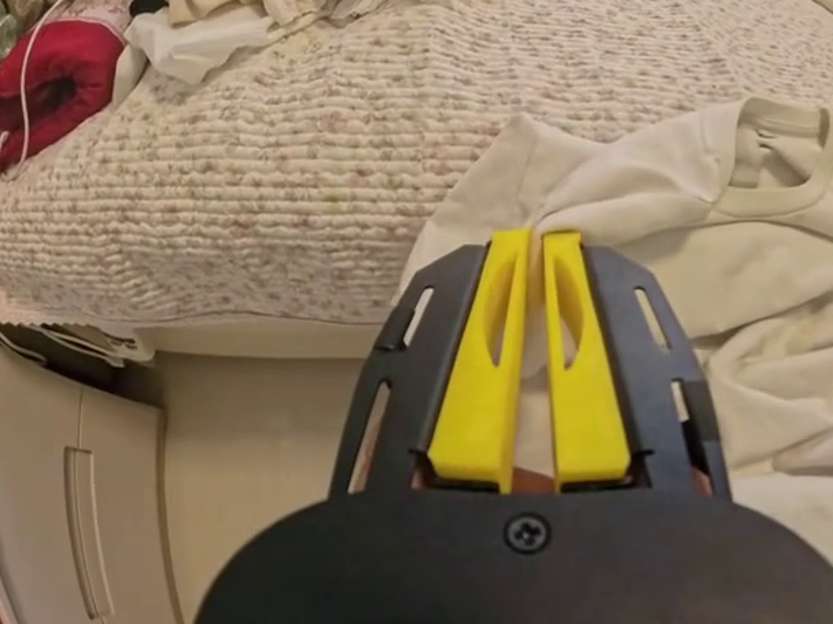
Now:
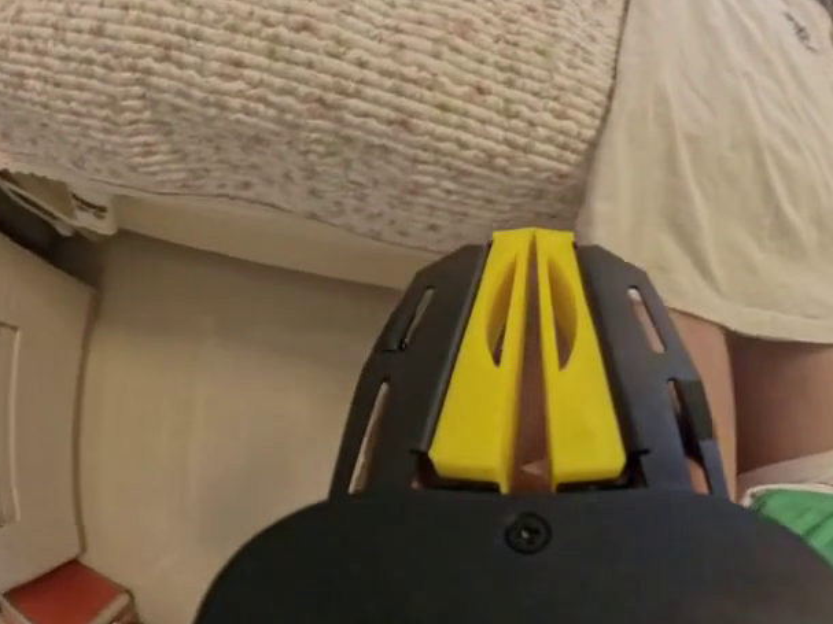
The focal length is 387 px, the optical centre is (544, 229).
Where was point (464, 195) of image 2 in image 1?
[385, 269]
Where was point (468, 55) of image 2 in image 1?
[342, 144]
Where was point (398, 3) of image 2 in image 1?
[276, 120]
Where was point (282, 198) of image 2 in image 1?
[255, 304]
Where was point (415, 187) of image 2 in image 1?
[340, 272]
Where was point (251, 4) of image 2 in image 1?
[168, 160]
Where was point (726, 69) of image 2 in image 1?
[645, 53]
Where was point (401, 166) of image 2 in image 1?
[320, 258]
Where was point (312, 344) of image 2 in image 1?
hidden
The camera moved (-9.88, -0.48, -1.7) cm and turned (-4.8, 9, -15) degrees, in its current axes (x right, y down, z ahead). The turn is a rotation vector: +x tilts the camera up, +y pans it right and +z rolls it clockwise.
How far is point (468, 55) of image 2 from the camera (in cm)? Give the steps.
Match in image 1: (342, 144)
Lens distortion: too large to triangulate
Estimated depth: about 22.0 cm
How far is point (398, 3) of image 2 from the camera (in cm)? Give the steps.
Match in image 1: (276, 120)
Lens distortion: too large to triangulate
Estimated depth: about 20.1 cm
